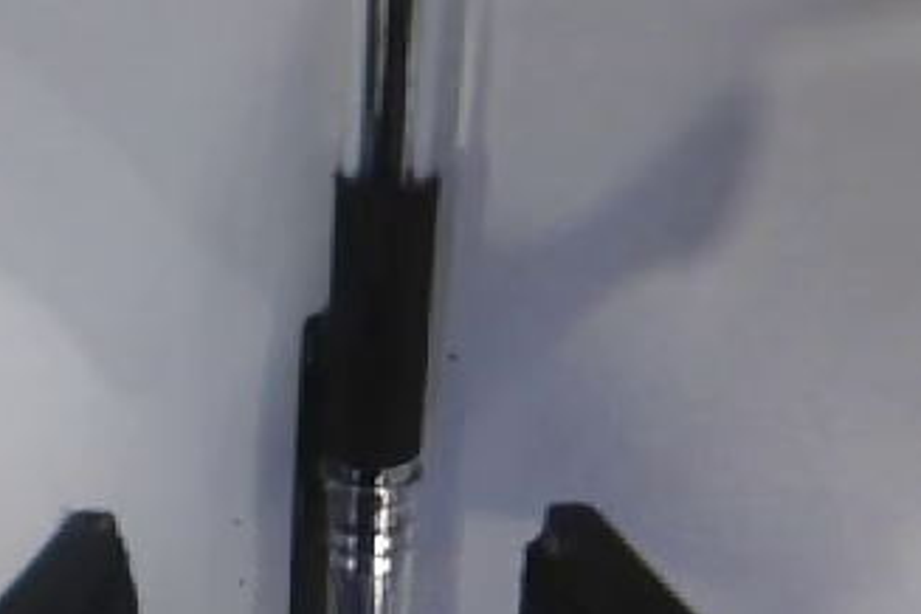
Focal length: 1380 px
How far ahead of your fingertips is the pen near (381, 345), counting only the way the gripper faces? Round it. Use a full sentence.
Moving straight along its axis, the tool tip reaches the level of the pen near (381, 345) after 2 centimeters.

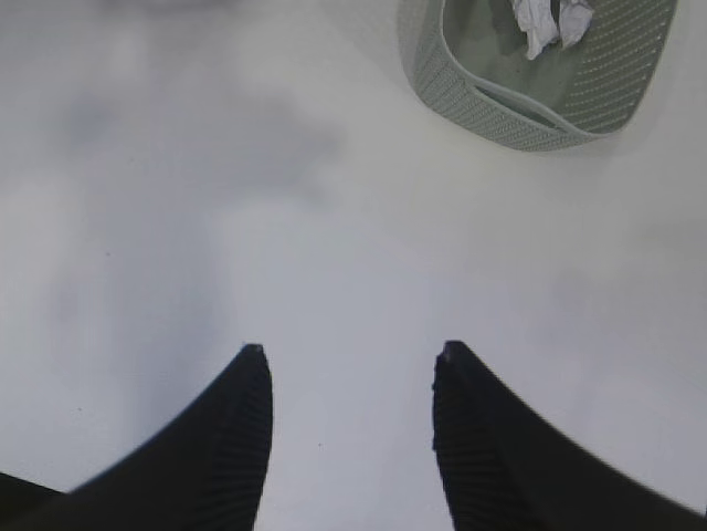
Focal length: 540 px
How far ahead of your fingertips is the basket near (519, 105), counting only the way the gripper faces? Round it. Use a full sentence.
Moving straight along its axis, the tool tip reaches the level of the basket near (519, 105) after 26 centimeters.

